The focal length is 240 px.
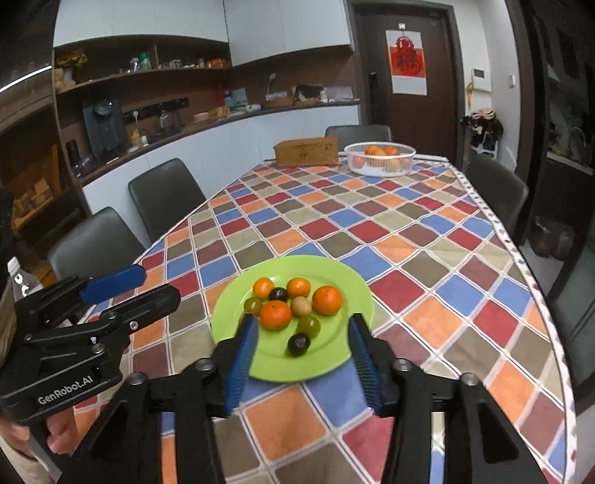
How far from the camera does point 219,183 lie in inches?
60.90

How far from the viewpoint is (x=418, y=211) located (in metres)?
0.515

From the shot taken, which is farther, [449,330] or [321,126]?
[321,126]

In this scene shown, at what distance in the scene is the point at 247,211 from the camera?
2.109 ft

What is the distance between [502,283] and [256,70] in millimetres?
2427

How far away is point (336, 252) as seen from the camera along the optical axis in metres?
0.426

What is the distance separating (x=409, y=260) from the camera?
381 mm

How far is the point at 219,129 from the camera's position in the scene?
4.871ft

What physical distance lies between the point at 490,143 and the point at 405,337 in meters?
2.028

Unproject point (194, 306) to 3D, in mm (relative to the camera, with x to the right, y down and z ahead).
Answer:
(-170, 104, 358)

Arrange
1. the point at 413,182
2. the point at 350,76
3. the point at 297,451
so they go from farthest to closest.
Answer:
the point at 350,76 → the point at 413,182 → the point at 297,451

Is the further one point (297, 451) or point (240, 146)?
point (240, 146)

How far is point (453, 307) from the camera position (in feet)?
0.917

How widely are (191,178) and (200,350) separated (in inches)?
43.30

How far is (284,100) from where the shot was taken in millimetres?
1819

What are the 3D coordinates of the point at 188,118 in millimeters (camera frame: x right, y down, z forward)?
(-911, -1046, 1670)

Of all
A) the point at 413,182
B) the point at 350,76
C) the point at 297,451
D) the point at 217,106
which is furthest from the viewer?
the point at 217,106

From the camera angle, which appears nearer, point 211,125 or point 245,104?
point 211,125

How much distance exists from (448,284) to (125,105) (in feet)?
6.107

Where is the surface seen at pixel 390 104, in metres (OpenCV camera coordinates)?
(0.863, -1.310, 1.868)

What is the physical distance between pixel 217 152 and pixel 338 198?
119.0 centimetres

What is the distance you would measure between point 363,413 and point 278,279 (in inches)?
9.31

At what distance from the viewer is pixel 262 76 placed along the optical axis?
186.6cm
